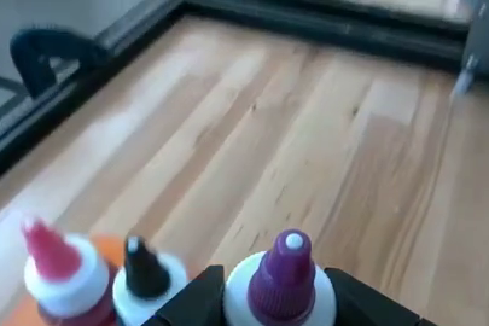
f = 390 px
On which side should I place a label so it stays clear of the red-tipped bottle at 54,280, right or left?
right
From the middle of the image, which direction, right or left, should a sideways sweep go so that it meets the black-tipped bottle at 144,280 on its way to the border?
left
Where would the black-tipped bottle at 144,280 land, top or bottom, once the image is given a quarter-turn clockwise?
top
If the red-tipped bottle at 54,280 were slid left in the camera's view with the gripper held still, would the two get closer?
no
